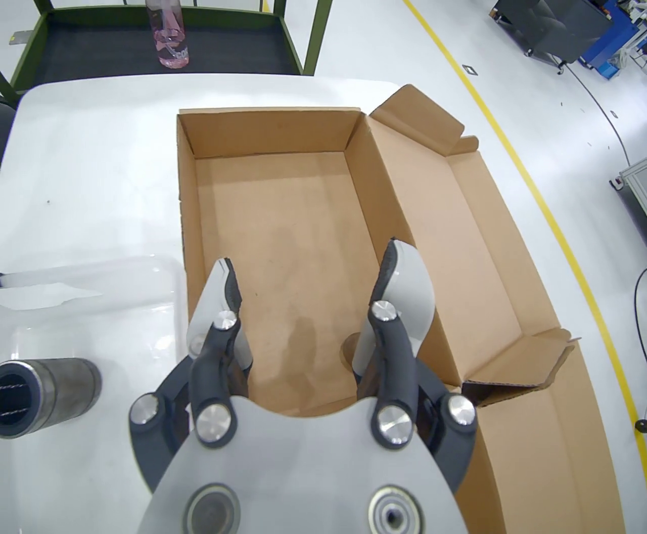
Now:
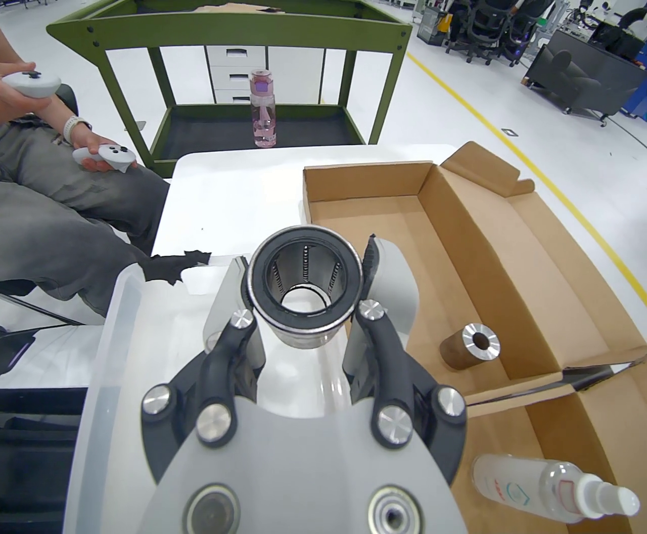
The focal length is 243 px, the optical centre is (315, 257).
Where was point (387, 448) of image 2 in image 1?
on the gripper
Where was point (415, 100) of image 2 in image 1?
[375, 19]
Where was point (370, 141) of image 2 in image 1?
[304, 71]
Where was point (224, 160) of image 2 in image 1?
[85, 92]
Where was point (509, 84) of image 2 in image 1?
[477, 14]
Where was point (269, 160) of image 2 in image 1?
[150, 93]
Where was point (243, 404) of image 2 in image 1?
on the gripper
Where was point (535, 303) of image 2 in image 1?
[447, 299]
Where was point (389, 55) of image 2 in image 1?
out of view
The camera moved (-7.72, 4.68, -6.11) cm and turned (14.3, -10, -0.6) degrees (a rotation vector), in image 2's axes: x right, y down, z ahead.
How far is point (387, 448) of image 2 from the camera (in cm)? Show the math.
In image 1: it moves with the camera, so can't triangulate
Depth by eye ≈ 5.3 cm
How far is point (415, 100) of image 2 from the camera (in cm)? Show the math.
In image 1: (375, 19)
Lens distortion: too large to triangulate
Depth by eye ≈ 206.7 cm
